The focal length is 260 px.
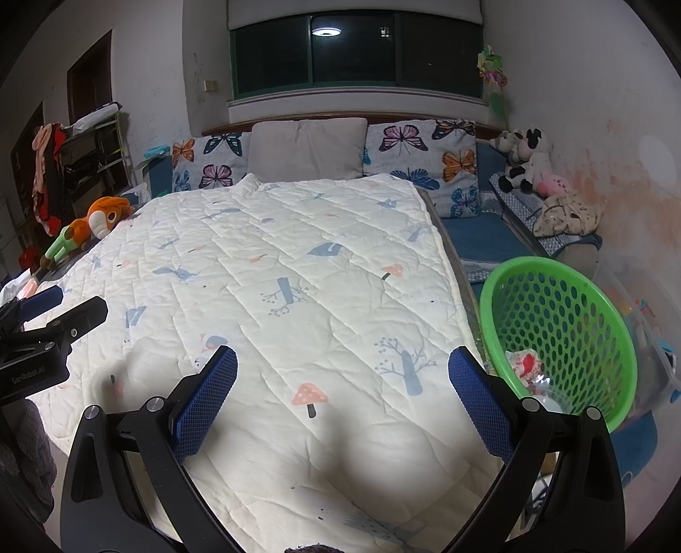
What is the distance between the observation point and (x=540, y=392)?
0.980 ft

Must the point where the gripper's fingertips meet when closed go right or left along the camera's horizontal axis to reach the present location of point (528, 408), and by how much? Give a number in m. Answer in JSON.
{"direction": "right", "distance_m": 0.056}

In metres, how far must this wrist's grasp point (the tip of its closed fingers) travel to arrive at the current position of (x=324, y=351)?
0.11

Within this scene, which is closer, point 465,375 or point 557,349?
point 465,375

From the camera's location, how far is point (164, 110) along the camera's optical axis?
3.930 ft

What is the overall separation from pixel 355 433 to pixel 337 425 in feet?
0.05

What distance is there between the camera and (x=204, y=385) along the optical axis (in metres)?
0.08

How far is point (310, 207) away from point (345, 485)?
1.464 ft

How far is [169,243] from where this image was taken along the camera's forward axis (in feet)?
1.36

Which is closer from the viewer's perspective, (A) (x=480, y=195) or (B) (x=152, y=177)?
(A) (x=480, y=195)

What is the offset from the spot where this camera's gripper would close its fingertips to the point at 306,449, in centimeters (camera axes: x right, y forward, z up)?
(-2.7, 2.8, -8.9)

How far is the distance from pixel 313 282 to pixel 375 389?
0.15 meters

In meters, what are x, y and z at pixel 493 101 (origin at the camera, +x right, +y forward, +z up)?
(0.978, 1.208, 1.123)

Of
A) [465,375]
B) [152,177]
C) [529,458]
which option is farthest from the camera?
[152,177]

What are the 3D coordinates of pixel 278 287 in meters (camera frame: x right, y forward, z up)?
(-0.075, 0.302, -0.015)

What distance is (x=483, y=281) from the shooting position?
2.417ft

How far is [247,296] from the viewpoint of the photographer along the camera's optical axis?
0.29 metres

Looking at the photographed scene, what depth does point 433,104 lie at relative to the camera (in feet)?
5.18

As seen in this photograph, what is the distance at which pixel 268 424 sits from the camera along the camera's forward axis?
0.17 m

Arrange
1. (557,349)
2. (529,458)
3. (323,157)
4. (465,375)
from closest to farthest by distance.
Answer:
(529,458), (465,375), (557,349), (323,157)

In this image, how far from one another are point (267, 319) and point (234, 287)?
0.248ft

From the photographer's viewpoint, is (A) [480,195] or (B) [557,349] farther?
(A) [480,195]

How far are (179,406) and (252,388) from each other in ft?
0.49

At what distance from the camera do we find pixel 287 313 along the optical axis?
10.56 inches

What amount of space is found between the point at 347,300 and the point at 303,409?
0.422 feet

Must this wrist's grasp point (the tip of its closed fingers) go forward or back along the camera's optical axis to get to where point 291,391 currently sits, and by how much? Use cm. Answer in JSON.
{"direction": "forward", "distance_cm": 6.7}

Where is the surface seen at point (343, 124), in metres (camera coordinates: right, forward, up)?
(0.003, 1.076, 0.696)
